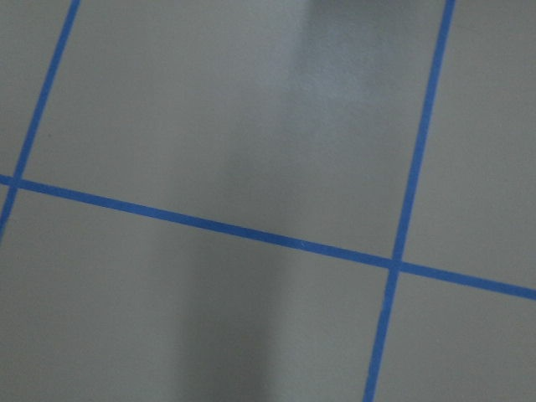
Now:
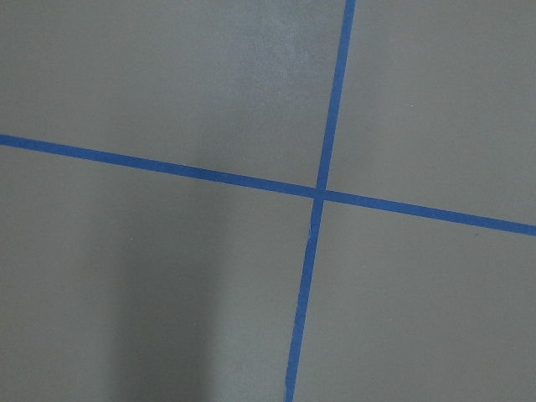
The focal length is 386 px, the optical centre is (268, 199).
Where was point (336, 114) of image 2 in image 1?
[414, 186]
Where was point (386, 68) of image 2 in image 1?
[466, 142]
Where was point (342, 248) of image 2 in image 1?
[417, 320]
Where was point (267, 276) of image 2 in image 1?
[341, 343]
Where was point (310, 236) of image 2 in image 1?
[384, 306]
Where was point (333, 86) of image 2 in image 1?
[412, 159]
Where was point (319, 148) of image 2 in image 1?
[396, 220]
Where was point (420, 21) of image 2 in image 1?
[502, 96]
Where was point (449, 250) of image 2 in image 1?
[528, 330]
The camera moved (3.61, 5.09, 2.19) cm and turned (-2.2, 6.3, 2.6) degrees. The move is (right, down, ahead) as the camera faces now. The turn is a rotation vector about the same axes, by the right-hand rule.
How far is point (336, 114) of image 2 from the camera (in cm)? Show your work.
In image 1: (414, 186)
Lens distortion: small
Without the rotation = (414, 186) rotated by (2.2, -6.3, -2.6) degrees = (366, 166)
Disparity in y = 166 - 114 = 52 px
Pixels from centre = 166 - 199 = -33 px
Depth = (focal length · move down - pixels from centre · move ahead) / disparity = (386 · 5.09 - (-33) · 2.19) / 52 = (1964.74 - (-72.27)) / 52 = 2037.01 / 52 = 39.2 cm
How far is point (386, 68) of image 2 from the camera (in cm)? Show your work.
In image 1: (466, 142)
Lens distortion: small
Without the rotation = (466, 142) rotated by (2.2, -6.3, -2.6) degrees = (413, 122)
Disparity in y = 122 - 68 = 54 px
Pixels from centre = 122 - 199 = -77 px
Depth = (focal length · move down - pixels from centre · move ahead) / disparity = (386 · 5.09 - (-77) · 2.19) / 54 = (1964.74 - (-168.63)) / 54 = 2133.37 / 54 = 39.5 cm
